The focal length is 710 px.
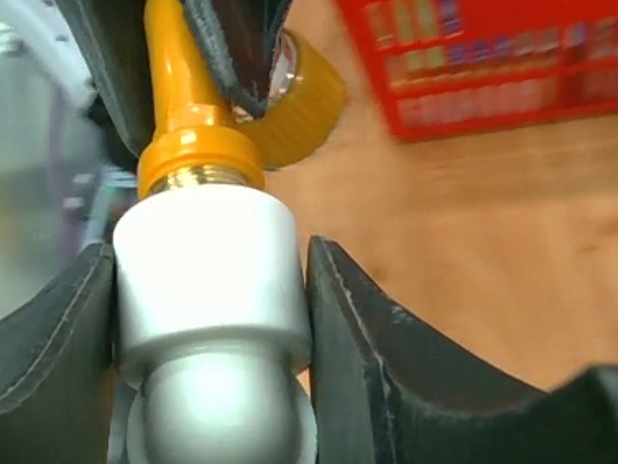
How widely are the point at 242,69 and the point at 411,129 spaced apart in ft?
1.417

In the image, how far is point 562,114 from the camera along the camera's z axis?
21.90 inches

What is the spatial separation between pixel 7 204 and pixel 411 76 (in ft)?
1.305

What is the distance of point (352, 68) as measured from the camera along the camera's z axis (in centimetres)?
65.4

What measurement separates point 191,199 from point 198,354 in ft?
0.090

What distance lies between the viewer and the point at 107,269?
0.122 metres

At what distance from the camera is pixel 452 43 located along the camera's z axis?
0.486 meters

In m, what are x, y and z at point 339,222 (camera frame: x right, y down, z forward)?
(0.022, -0.008, 0.558)

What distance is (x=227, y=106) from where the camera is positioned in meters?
0.155

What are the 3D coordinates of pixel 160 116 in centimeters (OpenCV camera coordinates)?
(-3.3, -2.6, 15.4)

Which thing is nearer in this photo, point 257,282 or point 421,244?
point 257,282

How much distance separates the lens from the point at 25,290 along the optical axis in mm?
583

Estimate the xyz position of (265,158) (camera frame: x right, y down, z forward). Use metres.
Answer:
(-0.013, -0.021, 0.202)

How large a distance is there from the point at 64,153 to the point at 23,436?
65.0cm

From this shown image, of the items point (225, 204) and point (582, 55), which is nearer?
point (225, 204)

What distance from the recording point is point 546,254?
1.663 ft

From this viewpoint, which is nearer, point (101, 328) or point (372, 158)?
point (101, 328)

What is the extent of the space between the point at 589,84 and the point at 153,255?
476mm

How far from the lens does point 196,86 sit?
15.4 cm

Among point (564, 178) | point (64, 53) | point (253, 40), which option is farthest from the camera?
point (564, 178)

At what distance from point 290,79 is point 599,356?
34.3 cm

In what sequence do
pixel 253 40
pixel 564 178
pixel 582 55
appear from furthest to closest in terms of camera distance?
pixel 564 178 > pixel 582 55 > pixel 253 40

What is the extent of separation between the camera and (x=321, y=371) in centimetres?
10.5
